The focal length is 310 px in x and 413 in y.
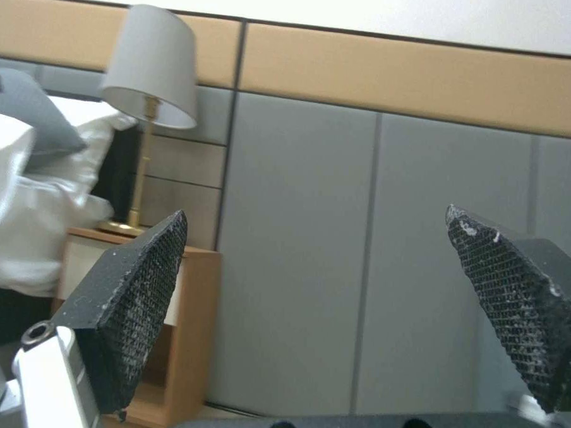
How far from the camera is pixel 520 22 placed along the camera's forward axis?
3.470 feet

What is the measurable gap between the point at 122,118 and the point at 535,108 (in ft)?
4.786

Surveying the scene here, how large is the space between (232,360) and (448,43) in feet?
3.753

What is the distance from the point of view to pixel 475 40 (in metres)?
1.071

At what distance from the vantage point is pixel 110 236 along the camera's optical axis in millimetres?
868

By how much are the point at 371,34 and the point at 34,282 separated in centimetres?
119.8

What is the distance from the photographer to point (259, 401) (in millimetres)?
1064

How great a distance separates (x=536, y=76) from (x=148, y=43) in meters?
1.294

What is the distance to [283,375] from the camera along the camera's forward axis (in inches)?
41.85

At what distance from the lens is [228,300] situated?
110.3cm

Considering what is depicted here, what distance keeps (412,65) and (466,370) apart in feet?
2.641

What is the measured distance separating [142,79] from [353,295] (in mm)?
842

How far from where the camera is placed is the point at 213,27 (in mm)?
1187

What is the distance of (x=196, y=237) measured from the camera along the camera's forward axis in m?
1.132

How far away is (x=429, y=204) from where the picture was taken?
3.462ft

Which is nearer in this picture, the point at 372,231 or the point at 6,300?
the point at 6,300

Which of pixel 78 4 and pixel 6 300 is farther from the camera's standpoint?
pixel 78 4

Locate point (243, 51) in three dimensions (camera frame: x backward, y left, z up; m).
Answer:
(-1.167, 0.161, 0.466)

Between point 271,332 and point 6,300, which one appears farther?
point 271,332

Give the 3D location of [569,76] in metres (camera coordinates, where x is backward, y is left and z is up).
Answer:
(-1.032, -0.972, 0.353)

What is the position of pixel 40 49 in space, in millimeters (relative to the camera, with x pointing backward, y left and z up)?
(-1266, 1015, 511)
